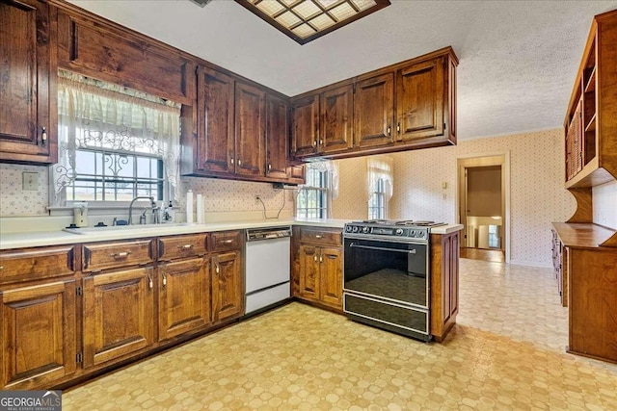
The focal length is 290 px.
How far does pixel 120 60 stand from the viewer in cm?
215

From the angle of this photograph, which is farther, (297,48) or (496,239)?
(496,239)

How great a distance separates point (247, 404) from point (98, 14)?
8.73ft

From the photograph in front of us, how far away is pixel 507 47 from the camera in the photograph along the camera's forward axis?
2365mm

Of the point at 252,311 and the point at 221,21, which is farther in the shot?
the point at 252,311

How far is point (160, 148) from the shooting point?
2.58m

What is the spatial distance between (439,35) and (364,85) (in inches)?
32.7

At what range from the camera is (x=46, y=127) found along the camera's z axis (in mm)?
1850

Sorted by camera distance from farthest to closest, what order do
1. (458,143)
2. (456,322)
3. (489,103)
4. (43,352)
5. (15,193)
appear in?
1. (458,143)
2. (489,103)
3. (456,322)
4. (15,193)
5. (43,352)

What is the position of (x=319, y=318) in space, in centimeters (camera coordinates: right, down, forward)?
(11, 110, 283)

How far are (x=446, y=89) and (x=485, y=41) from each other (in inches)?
16.7

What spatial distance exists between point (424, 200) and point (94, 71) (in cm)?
592

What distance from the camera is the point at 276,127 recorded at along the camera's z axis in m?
3.40

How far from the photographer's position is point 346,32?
2.16 meters

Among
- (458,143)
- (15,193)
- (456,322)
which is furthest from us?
(458,143)

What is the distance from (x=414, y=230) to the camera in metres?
2.38

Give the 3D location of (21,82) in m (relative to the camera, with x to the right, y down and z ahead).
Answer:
(-1.72, -0.74, 1.75)

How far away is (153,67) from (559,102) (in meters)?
4.58

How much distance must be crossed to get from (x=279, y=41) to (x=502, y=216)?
5.26m

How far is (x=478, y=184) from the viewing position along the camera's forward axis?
6.65m

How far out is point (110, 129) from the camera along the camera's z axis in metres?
2.29

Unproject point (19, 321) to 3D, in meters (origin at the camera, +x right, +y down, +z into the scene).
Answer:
(-1.53, 0.62, 1.54)

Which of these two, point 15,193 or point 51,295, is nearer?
point 51,295
